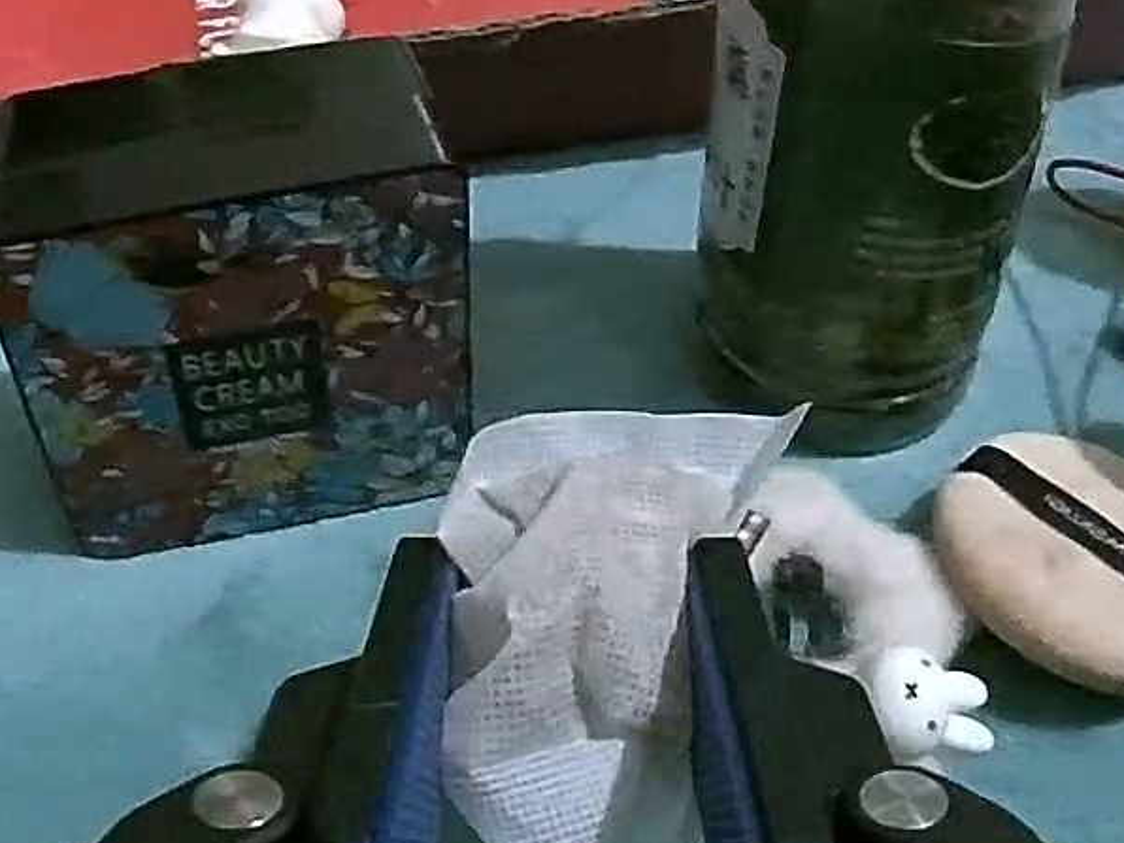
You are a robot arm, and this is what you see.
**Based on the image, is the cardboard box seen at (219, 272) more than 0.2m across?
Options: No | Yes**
No

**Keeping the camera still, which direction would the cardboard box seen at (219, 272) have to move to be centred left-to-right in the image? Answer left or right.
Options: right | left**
right

